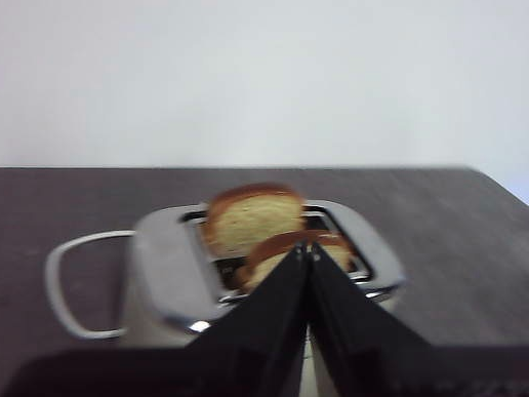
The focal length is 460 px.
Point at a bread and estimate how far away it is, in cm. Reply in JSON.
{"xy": [248, 214], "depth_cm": 43.7}
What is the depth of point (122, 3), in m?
0.67
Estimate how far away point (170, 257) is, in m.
0.39
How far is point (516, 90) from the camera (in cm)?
117.7
